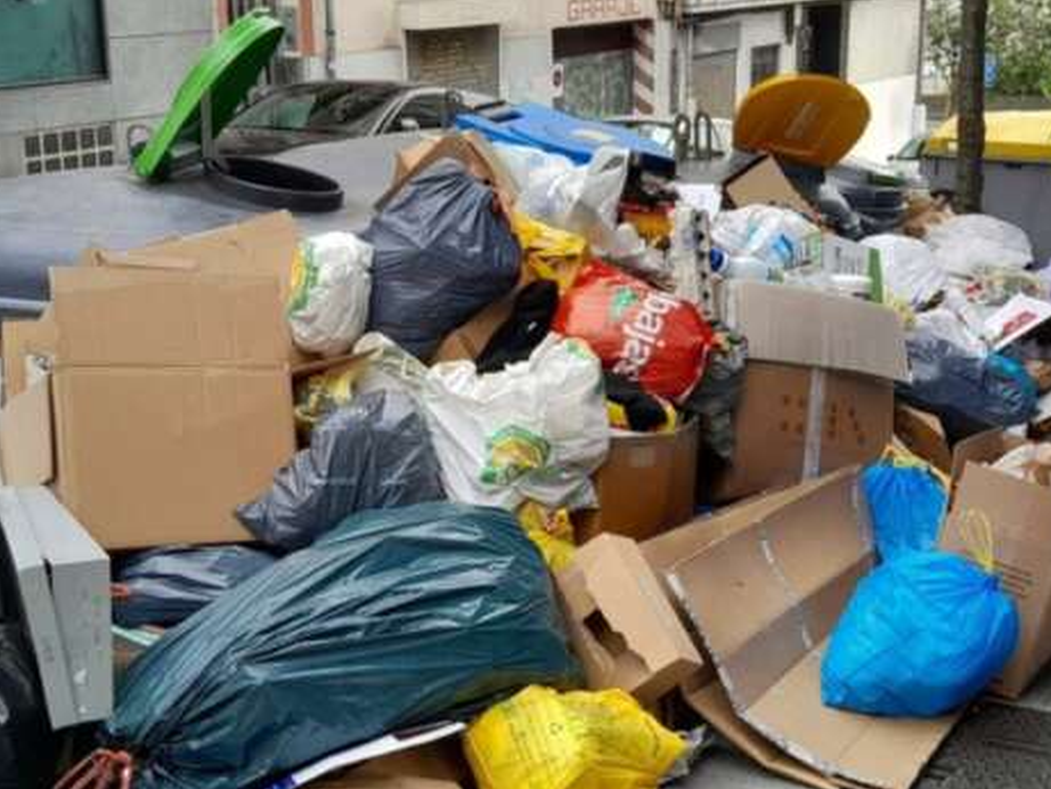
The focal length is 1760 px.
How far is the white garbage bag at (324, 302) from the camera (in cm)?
489.8
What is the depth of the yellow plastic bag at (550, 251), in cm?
544.1
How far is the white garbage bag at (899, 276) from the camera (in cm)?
694.1
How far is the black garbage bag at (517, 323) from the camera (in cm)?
528.9
